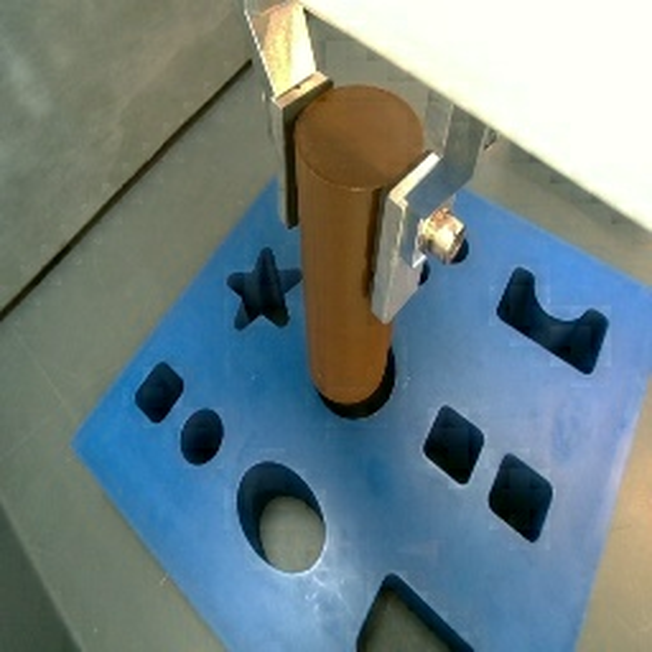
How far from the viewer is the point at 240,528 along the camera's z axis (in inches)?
7.19

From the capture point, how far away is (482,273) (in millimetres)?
225

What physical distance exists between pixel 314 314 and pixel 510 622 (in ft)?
0.40

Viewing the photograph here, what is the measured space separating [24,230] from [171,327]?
0.585ft

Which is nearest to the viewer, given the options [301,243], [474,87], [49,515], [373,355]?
[474,87]

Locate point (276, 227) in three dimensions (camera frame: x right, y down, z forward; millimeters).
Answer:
(-27, -48, 253)

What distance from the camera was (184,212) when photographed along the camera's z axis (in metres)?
0.34

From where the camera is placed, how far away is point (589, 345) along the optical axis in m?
0.22

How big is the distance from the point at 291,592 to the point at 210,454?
8.6 centimetres

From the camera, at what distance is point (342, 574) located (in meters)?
0.17

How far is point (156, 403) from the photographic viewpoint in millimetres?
230

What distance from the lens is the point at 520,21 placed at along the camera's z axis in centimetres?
6.5

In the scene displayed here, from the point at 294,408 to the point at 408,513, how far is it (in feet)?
0.22

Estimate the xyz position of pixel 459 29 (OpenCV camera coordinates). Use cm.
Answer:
(2.6, -4.1, 7.1)

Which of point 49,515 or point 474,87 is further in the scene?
point 49,515

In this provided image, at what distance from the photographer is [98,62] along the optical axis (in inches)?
13.15

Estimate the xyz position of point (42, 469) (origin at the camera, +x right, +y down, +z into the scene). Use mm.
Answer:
(-180, 69, 257)

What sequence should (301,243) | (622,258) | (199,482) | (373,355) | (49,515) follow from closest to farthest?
(301,243), (373,355), (199,482), (49,515), (622,258)

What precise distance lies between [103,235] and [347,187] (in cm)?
29.1

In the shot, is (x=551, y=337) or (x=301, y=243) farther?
(x=551, y=337)

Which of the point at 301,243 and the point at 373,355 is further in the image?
the point at 373,355

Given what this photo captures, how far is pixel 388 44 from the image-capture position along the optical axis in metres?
0.08

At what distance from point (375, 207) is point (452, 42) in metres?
0.05
